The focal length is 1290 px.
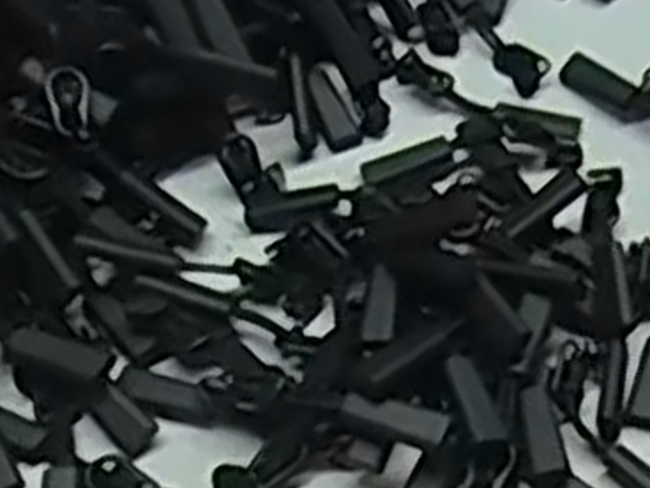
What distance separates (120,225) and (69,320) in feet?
0.083

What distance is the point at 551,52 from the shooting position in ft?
1.174

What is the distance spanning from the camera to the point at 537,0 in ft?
1.234

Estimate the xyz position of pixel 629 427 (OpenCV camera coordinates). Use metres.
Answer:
(0.068, 0.041, 0.281)

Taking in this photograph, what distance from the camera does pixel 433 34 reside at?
36.5 centimetres

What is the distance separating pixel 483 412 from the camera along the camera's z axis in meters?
0.270

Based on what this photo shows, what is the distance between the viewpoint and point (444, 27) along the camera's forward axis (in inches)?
14.42

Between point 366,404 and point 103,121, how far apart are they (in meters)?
0.103

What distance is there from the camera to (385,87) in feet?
1.177

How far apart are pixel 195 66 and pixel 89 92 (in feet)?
0.086

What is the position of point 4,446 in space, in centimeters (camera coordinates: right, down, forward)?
(-6.9, 4.4, 29.0)

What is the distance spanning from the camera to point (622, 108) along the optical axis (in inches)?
13.50

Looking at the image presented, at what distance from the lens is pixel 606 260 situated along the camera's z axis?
0.301 m

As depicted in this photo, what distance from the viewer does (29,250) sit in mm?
308

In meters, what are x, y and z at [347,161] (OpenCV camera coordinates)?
(0.006, -0.021, 0.341)
